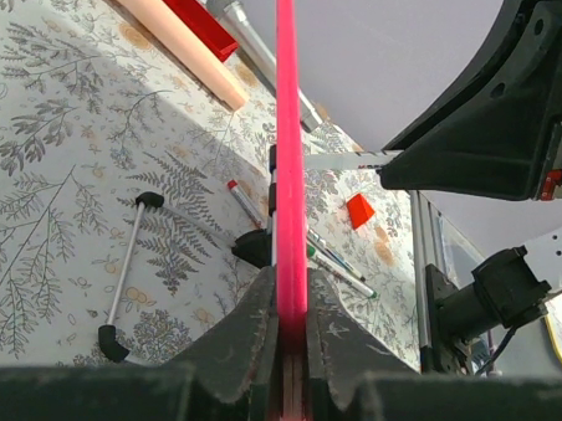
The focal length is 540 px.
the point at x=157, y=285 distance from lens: 40.3 centimeters
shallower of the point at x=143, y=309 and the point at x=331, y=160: the point at x=331, y=160
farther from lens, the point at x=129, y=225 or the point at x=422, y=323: the point at x=422, y=323
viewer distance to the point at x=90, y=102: 47.4 centimeters
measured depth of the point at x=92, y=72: 50.2 centimeters
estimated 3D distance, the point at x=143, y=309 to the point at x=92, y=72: 24.5 centimeters
